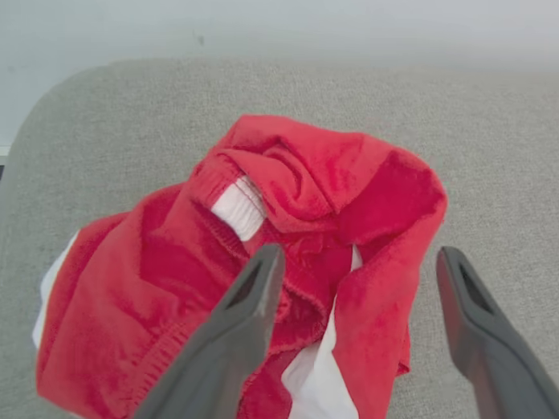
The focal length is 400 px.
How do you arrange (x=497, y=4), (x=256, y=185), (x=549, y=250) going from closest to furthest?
(x=256, y=185), (x=549, y=250), (x=497, y=4)

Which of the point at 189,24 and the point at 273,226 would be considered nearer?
the point at 273,226

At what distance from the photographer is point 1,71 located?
1.562ft

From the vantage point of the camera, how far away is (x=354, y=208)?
0.513 feet

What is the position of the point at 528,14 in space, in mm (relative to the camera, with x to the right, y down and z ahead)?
(273, -222, 395)

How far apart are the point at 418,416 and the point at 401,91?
0.813 feet

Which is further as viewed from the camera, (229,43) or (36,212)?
(229,43)

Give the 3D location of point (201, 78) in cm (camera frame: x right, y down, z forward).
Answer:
(-5.8, -10.0, 32.0)

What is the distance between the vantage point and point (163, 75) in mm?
320

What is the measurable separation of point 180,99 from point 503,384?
0.29m

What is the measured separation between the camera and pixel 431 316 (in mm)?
211

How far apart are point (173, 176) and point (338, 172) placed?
0.14 meters

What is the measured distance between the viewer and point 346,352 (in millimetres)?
144

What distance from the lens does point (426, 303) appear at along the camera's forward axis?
0.705ft

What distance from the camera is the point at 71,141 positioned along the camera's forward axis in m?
0.28

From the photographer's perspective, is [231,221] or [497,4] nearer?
[231,221]

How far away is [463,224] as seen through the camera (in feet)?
0.79

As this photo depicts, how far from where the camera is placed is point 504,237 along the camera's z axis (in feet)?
0.78

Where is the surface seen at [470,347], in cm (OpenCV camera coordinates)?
(3.8, 2.8, 7.2)

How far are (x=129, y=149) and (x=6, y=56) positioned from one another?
281mm

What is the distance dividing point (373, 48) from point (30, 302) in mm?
397

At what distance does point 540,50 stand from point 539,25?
0.04 m

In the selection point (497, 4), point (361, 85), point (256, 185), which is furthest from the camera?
point (497, 4)
